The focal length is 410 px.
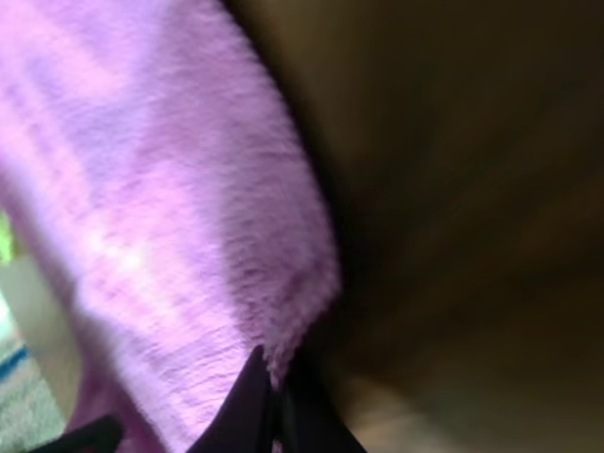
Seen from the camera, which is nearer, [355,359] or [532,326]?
[532,326]

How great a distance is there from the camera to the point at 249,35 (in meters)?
0.081

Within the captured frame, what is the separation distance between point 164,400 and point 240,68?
15.8 centimetres

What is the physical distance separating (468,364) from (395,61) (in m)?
0.053

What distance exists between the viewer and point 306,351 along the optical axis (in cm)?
10.3

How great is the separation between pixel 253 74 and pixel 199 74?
0.058 ft

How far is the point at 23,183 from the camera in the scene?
235 mm

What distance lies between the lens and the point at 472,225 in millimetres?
64

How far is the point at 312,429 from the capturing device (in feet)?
0.205

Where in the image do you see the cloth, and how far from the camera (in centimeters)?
(155, 215), 12.9 centimeters

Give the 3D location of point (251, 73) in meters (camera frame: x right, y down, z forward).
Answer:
(-0.010, -0.031, 0.082)

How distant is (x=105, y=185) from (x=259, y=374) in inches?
4.16

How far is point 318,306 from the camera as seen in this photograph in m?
0.093

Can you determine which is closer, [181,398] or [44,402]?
[181,398]

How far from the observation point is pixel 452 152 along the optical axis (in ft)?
0.202

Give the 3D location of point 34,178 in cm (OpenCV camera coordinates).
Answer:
(-14.7, -2.7, 21.4)

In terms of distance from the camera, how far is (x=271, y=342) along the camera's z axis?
0.097m

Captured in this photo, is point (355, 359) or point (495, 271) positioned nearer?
point (495, 271)
